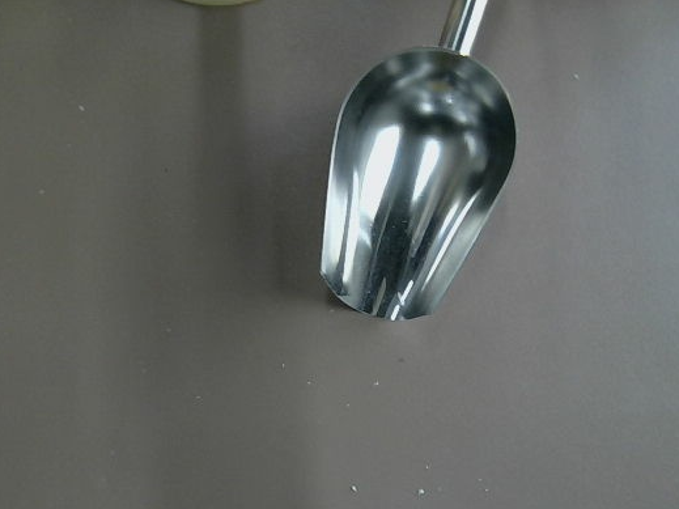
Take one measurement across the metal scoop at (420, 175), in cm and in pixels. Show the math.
Physical span ≈ 14.6 cm
Edge pixels: (404, 318), (435, 48)
Span in the image = √((435 - 404)² + (318 - 48)²) = 272 px
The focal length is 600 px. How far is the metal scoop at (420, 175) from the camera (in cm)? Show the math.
Distance from the camera = focal length × physical span / span in the image = 600 × 14.6 / 272 = 32.2 cm
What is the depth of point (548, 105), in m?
0.359
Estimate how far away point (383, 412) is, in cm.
35.6
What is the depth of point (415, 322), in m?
0.358
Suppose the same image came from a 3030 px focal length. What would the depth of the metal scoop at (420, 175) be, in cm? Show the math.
Distance from the camera = focal length × physical span / span in the image = 3030 × 14.6 / 272 = 162.6 cm
